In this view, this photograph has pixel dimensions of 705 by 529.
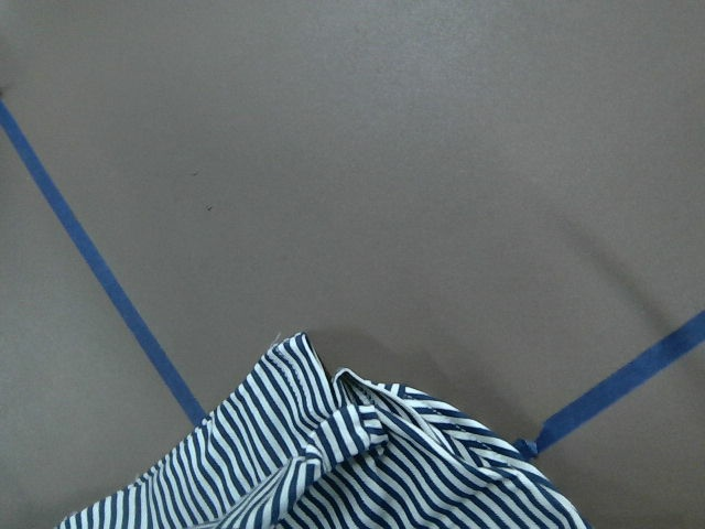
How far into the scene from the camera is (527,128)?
0.231m

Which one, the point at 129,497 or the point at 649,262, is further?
the point at 129,497

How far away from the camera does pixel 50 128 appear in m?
0.305

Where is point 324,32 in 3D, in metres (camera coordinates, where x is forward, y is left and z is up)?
(0.260, 0.015, 0.118)

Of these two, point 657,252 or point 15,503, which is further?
point 15,503

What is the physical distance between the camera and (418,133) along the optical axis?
0.803 feet

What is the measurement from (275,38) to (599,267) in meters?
0.196

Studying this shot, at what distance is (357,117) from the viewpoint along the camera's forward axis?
0.254 m

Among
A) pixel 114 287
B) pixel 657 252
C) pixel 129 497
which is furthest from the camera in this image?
pixel 114 287

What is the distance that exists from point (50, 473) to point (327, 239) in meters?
0.215

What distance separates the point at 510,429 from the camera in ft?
0.745

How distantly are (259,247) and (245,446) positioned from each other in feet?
0.327

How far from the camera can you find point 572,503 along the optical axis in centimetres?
21.9

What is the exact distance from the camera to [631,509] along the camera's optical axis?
8.37 inches

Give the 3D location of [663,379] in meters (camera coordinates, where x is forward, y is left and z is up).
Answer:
(0.212, -0.129, -0.049)

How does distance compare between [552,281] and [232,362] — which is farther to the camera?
[232,362]

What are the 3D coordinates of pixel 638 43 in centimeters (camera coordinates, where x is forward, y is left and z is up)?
(22.0, -12.3, 9.5)

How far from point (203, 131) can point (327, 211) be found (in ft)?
0.279

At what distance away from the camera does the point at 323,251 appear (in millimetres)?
256

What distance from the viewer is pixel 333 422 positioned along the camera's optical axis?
0.706 ft

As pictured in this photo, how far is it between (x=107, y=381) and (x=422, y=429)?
18.2cm

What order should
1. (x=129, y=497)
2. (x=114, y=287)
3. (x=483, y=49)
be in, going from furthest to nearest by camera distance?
(x=114, y=287)
(x=129, y=497)
(x=483, y=49)

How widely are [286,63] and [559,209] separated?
154 mm
